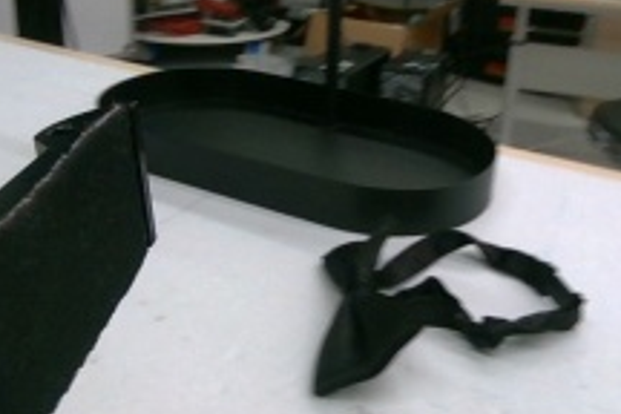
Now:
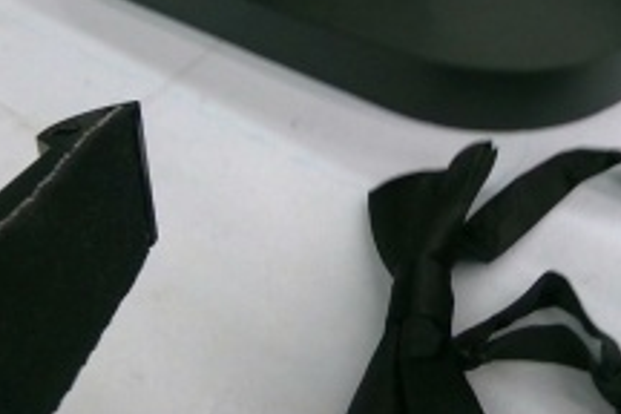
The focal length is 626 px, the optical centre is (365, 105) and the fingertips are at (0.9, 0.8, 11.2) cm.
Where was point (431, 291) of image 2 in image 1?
[365, 282]
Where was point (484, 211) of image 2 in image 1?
[388, 265]
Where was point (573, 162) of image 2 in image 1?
[439, 242]
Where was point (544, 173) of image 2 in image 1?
[423, 246]
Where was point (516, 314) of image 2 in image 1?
[414, 294]
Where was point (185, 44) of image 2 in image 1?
[187, 194]
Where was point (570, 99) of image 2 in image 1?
[435, 218]
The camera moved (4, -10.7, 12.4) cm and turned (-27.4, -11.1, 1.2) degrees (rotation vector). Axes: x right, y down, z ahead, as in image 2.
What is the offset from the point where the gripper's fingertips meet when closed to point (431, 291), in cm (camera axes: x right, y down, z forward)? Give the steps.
In image 1: (365, 282)
Lens distortion: small
Corrected for the turn = (365, 282) rotated by (27.4, 11.1, -1.2) degrees = (490, -26)
Disparity in y = -26 − 291 = -317 px
Pixels from centre = -26 − 105 = -131 px
Depth = (focal length × move down − pixels from centre × move ahead) / disparity = (626 × (-10.7) − (-131) × 12.4) / (-317) = (-6698.2 − (-1624.4)) / (-317) = -5073.8 / (-317) = 16.0 cm
Right of the camera = (x − centre x) × depth / focal length = (431 − 365) × 16.0 / 626 = 1.7 cm
Down from the camera = (y − centre y) × depth / focal length = (291 − 105) × 16.0 / 626 = 4.8 cm
Offset = (right, down, depth) − fingertips = (1.7, 4.8, 16.0) − (0.9, 0.8, 11.2) = (0.8, 4.0, 4.8) cm
Between the fingers? no
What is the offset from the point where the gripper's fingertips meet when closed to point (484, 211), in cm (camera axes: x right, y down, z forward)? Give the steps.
In image 1: (388, 265)
Lens distortion: small
Corrected for the turn = (388, 265) rotated by (27.4, 11.1, -1.2) degrees = (514, -43)
Disparity in y = -43 − 211 = -254 px
Pixels from centre = -43 − 105 = -148 px
Depth = (focal length × move down − pixels from centre × move ahead) / disparity = (626 × (-10.7) − (-148) × 12.4) / (-254) = (-6698.2 − (-1835.2)) / (-254) = -4863 / (-254) = 19.1 cm
Right of the camera = (x − centre x) × depth / focal length = (484 − 365) × 19.1 / 626 = 3.6 cm
Down from the camera = (y − centre y) × depth / focal length = (211 − 105) × 19.1 / 626 = 3.2 cm
Offset = (right, down, depth) − fingertips = (3.6, 3.2, 19.1) − (0.9, 0.8, 11.2) = (2.7, 2.4, 7.9) cm
Between the fingers? no
